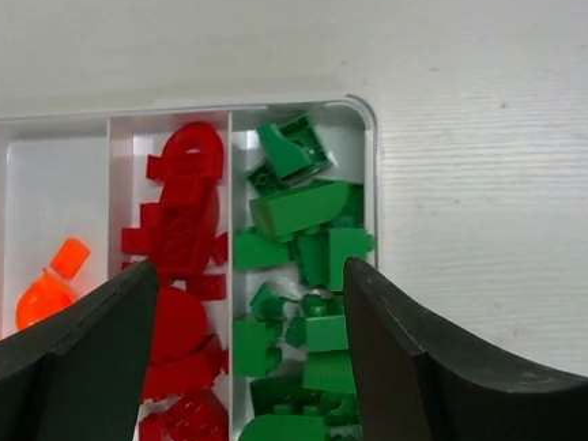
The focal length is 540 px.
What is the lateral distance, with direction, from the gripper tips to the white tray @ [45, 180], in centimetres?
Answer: 15.1 left
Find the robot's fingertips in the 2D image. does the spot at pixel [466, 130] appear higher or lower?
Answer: higher
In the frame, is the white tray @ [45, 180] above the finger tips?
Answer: yes
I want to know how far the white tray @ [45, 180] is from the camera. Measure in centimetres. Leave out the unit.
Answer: 37.7
